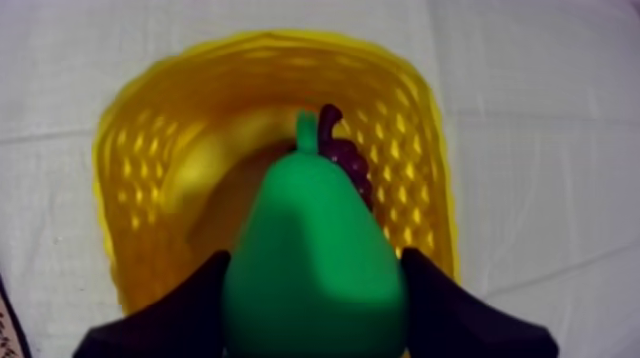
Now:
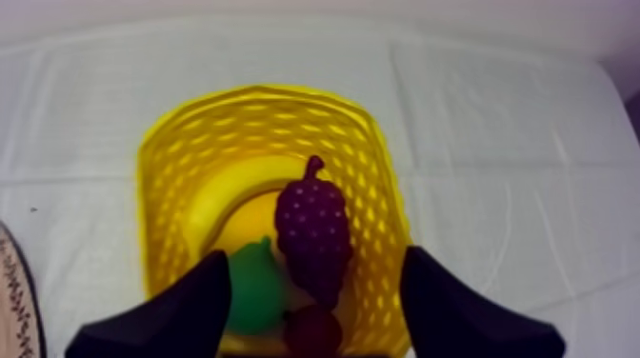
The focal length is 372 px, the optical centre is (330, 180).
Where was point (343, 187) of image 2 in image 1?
[366, 145]
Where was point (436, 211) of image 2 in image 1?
[463, 169]
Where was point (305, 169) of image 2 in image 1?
[318, 125]
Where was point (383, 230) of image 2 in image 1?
[417, 218]
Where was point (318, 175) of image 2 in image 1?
[335, 131]
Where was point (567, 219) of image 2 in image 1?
[587, 182]
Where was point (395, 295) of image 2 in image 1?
hidden
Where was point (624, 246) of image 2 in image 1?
[631, 213]
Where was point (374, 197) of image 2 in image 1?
[410, 176]
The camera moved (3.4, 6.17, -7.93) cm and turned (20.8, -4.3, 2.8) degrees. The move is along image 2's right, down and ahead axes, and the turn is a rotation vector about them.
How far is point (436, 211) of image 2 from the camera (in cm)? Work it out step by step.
Same point in image 1: (463, 169)
Lens distortion: too large to triangulate
Depth ≈ 36.3 cm
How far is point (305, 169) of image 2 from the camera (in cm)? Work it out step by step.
Same point in image 1: (318, 125)
Lens distortion: small
Without the rotation = (318, 125) rotated by (-20.8, 4.3, -2.8) degrees = (347, 262)
Disparity in y = 262 − 169 = 93 px
Pixels from centre = 262 − 180 = 82 px
Depth = (focal length × move down − pixels from centre × move ahead) / disparity = (372 × 6.17 − 82 × (-7.93)) / 93 = (2295.24 − (-650.26)) / 93 = 2945.5 / 93 = 31.7 cm
